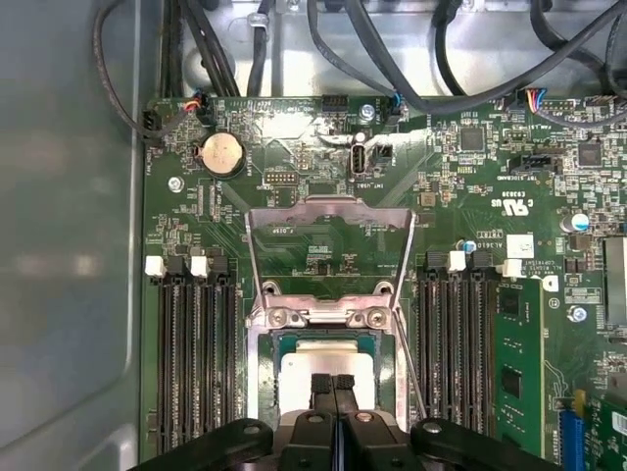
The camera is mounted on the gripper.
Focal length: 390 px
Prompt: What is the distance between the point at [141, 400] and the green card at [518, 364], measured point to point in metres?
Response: 0.173 meters

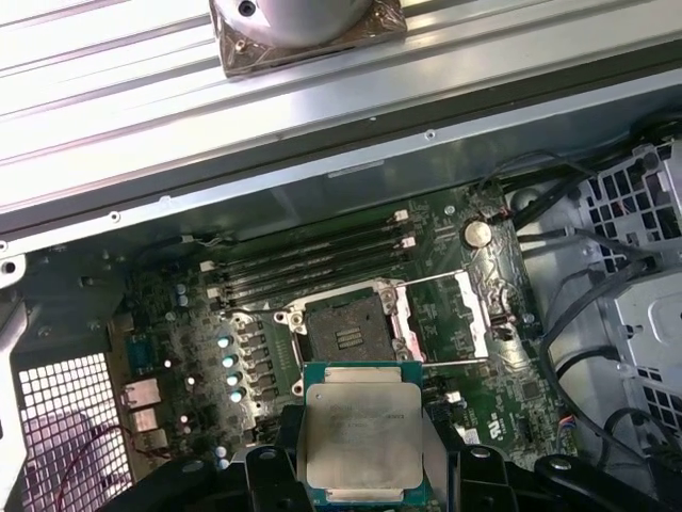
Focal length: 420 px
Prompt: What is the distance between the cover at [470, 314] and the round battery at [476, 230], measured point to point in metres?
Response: 0.063 meters

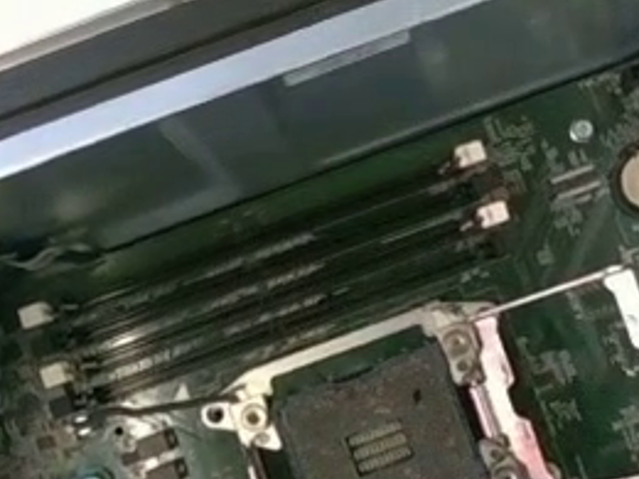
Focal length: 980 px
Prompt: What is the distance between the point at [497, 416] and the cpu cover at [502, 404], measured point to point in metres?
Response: 0.004 meters

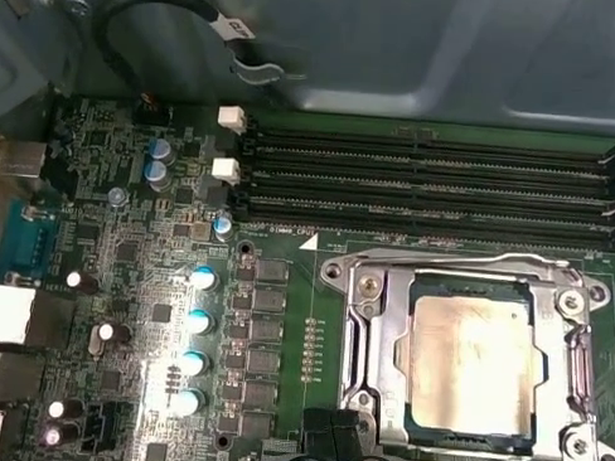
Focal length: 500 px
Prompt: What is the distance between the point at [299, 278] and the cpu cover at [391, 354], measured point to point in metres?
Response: 0.041 meters

